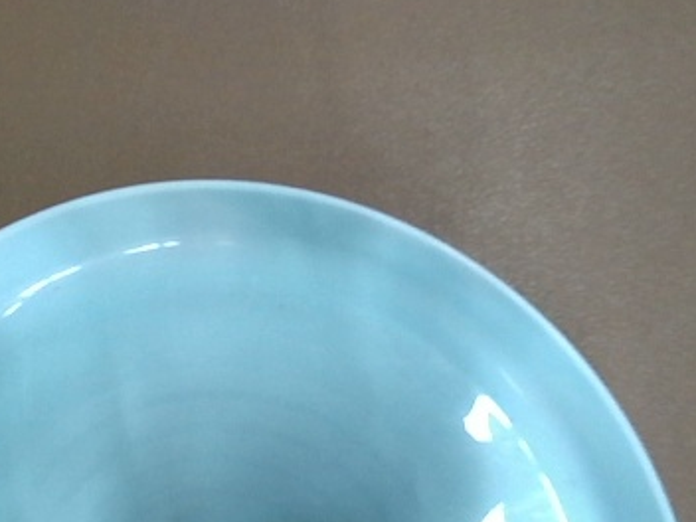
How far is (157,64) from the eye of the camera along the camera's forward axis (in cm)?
17.2

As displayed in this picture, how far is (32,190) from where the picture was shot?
170 mm

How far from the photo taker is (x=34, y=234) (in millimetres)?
148

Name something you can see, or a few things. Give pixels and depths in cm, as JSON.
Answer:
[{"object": "plate", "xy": [226, 360], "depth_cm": 15.7}]

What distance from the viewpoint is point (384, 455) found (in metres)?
0.154

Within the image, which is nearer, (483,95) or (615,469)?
(615,469)

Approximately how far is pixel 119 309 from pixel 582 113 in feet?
0.345

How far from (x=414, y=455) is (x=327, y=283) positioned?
0.039 metres

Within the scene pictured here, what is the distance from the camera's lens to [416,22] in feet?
0.560

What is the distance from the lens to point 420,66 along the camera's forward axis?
0.556ft

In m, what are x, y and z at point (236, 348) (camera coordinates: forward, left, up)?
(0.158, 0.023, -0.018)

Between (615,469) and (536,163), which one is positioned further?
(536,163)

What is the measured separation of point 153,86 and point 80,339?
58mm

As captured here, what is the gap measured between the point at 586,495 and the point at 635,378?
28mm

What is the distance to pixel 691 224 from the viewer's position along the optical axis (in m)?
0.163

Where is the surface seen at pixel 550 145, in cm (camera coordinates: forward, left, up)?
(16.6, -4.2, 2.4)

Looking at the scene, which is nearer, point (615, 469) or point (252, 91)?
point (615, 469)

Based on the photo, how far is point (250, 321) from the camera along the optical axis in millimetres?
158
